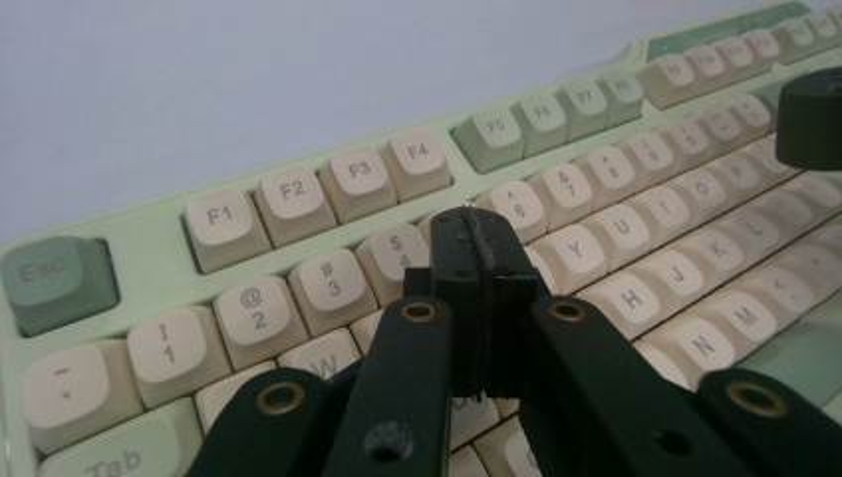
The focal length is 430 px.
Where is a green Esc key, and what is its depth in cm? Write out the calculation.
Position in the image: (60, 285)
Edge pixels: (45, 238), (73, 321)
Span in the image = sqrt((73 - 45)^2 + (321 - 238)^2) = 88 px
Physical span ≈ 2.0 cm
Distance = focal length * physical span / span in the image = 430 * 2.0 / 88 = 9.8 cm
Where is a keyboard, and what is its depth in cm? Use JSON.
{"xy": [227, 283], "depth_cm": 10.8}
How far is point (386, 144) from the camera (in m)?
0.13
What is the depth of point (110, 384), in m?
0.09
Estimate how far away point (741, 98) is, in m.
0.17
